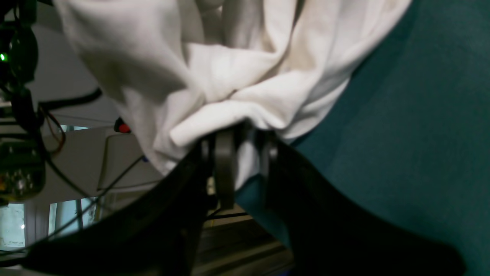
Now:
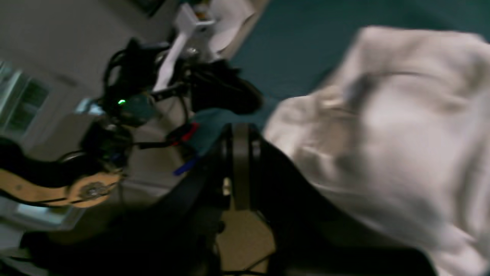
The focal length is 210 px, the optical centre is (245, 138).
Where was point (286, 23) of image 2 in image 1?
out of view
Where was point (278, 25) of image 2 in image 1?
out of view
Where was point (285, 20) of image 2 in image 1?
out of view
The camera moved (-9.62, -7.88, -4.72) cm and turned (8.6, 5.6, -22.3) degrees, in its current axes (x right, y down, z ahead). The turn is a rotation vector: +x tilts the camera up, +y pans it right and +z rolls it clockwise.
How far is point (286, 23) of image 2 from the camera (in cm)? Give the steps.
Same point in image 1: out of view, so can't triangulate
Depth by eye ≈ 41.9 cm
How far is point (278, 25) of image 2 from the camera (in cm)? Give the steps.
Same point in image 1: out of view, so can't triangulate
Depth by eye ≈ 43.4 cm
